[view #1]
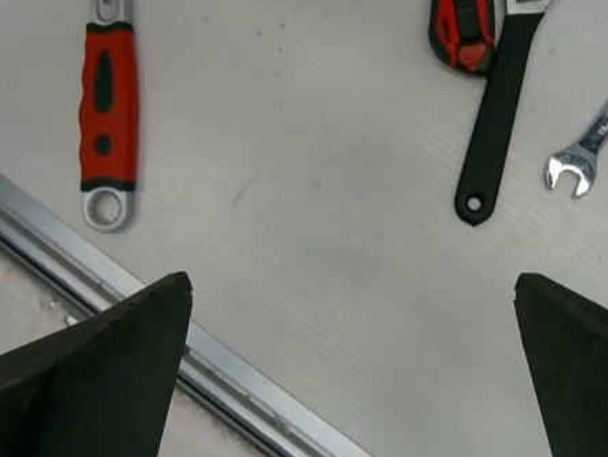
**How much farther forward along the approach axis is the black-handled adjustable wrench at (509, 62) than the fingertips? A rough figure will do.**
20 cm.

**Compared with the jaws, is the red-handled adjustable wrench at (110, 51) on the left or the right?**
Left.

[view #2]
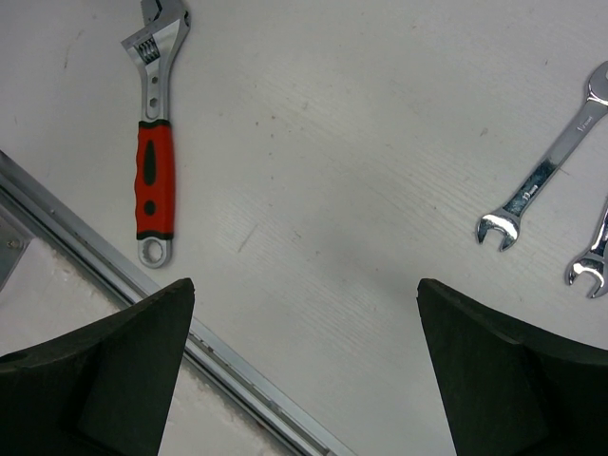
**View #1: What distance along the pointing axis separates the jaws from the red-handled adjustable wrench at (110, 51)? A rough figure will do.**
22 cm.

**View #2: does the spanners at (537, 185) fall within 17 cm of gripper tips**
No.

